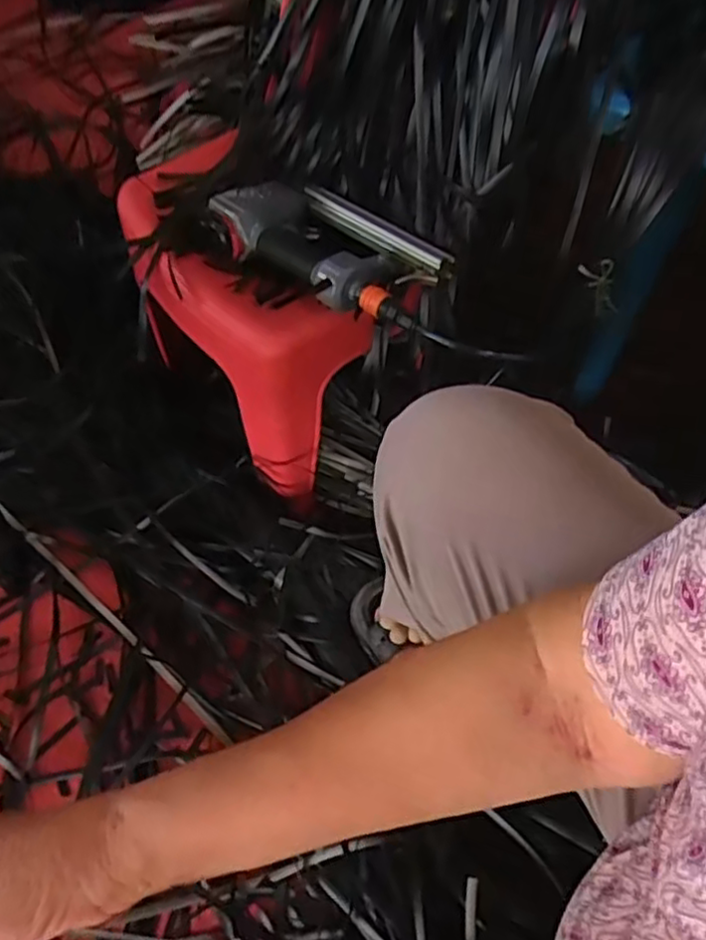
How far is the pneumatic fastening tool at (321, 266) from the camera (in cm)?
71.2
